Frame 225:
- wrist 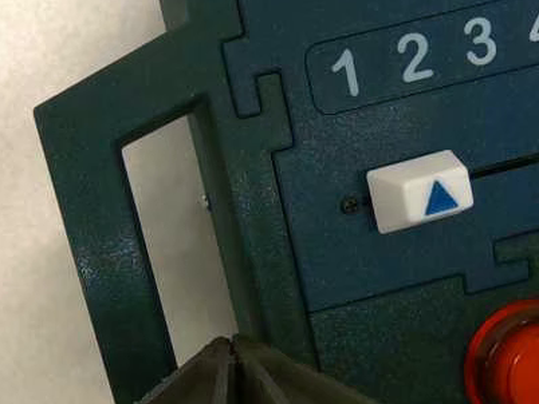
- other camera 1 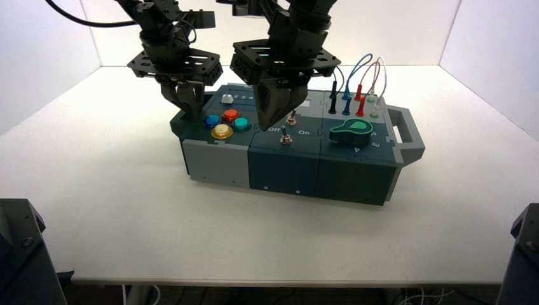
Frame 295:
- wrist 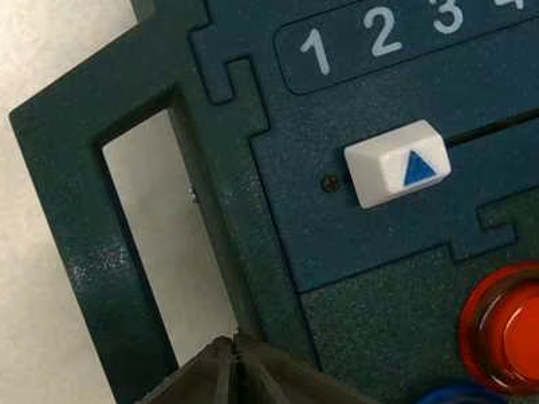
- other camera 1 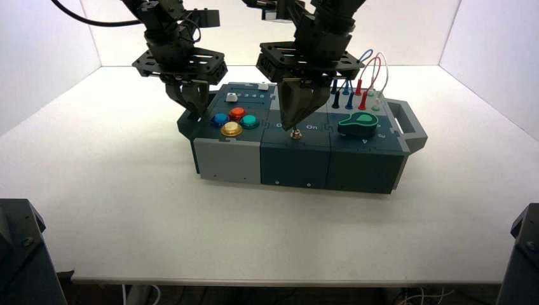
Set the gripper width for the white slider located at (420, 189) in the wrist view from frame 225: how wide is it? ~2.0 cm
